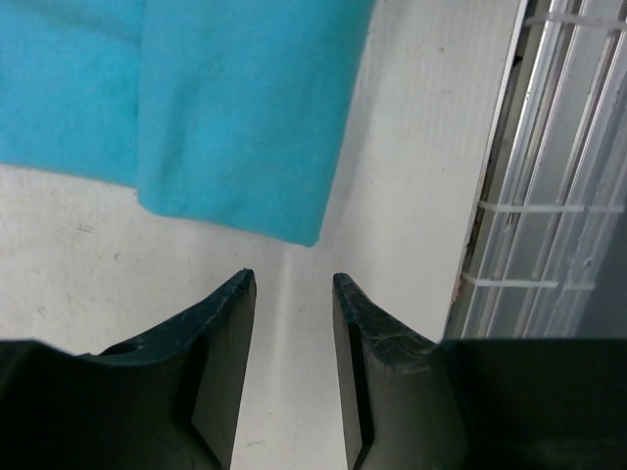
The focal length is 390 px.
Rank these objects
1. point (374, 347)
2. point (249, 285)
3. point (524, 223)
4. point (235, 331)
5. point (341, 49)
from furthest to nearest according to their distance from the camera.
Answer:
point (524, 223), point (341, 49), point (249, 285), point (235, 331), point (374, 347)

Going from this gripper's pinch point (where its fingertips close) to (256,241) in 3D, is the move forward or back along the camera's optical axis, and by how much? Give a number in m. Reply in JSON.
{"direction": "forward", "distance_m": 0.051}

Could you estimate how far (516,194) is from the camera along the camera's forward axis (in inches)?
8.90

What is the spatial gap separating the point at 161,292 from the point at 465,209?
174mm

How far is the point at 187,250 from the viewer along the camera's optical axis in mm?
195

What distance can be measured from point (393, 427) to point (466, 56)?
0.19 metres

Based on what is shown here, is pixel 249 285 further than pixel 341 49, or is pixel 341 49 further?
pixel 341 49

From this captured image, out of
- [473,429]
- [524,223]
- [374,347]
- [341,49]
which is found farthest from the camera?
[524,223]

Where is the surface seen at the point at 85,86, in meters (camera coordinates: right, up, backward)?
(-0.091, 0.063, -0.158)

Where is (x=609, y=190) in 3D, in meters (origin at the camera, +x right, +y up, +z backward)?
(0.187, 0.030, -0.235)

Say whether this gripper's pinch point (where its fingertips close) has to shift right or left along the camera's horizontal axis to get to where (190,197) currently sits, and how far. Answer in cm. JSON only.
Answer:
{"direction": "left", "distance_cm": 5.0}

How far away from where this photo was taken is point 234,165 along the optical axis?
18.0 centimetres

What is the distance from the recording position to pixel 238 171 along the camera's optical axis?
0.18 m

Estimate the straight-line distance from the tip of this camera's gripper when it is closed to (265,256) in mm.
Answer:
58

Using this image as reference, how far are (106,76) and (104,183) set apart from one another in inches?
1.85

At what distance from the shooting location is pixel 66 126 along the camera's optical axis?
6.38 inches

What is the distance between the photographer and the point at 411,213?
21.3 centimetres

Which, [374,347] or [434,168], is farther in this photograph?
[434,168]

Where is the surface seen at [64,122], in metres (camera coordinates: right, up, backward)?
(-0.102, 0.049, -0.161)

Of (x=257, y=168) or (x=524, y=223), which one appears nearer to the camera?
(x=257, y=168)

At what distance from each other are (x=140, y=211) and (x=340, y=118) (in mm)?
105

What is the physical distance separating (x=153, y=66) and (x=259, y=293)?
12.0 centimetres

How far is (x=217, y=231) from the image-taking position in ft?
0.64

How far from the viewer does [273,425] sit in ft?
0.80

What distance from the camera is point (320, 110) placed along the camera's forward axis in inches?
6.82

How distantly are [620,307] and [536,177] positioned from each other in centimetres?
13.2

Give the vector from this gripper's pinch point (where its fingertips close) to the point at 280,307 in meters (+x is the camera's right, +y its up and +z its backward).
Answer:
(-0.009, -0.022, -0.067)
